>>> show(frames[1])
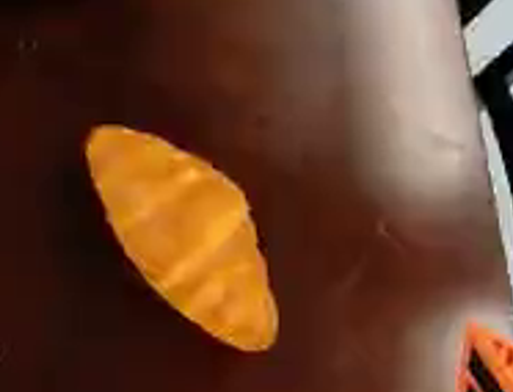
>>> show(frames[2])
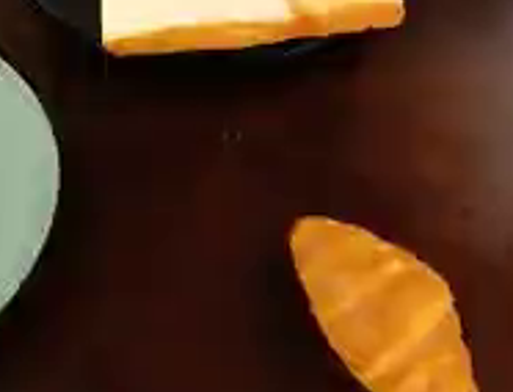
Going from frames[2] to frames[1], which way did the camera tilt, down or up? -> down
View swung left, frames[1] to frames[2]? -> yes
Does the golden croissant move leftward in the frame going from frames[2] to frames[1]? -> yes
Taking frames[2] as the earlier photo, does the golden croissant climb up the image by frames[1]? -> yes
